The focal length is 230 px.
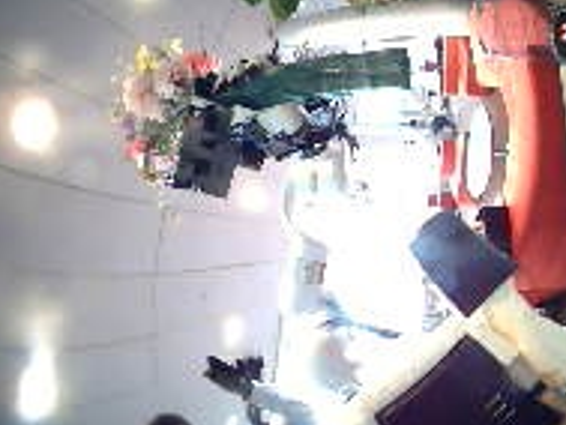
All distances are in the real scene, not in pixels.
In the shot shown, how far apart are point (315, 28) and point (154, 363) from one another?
443.1 centimetres

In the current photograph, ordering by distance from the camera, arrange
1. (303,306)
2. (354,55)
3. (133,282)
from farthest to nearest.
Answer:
(133,282) > (303,306) > (354,55)

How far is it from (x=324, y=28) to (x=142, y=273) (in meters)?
3.610

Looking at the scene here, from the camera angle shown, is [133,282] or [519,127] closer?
[519,127]

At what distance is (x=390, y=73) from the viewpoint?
0.439ft

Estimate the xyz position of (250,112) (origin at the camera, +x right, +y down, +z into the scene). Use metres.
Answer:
(-0.039, -0.109, 0.235)

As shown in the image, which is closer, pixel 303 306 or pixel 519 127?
pixel 303 306

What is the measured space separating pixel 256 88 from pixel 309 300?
0.399 meters

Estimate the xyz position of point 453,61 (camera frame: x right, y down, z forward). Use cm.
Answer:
(226.4, -201.9, 208.5)

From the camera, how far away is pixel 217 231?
95.98 inches

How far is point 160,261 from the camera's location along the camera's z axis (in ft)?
6.081

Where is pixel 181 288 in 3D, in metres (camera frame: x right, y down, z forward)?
(-0.977, 0.735, 2.079)

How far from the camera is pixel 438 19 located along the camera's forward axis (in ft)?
5.689

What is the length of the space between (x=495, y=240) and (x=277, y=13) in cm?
200.3

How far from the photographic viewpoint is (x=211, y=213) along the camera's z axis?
7.652ft

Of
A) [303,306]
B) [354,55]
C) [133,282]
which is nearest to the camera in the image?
[354,55]

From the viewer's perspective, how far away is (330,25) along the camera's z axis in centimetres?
246.1

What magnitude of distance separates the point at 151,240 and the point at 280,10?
204.4cm

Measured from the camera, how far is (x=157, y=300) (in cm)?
184.0

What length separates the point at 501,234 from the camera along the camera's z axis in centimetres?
74.0

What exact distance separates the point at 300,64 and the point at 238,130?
10.2 cm

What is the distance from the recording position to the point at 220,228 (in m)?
2.463
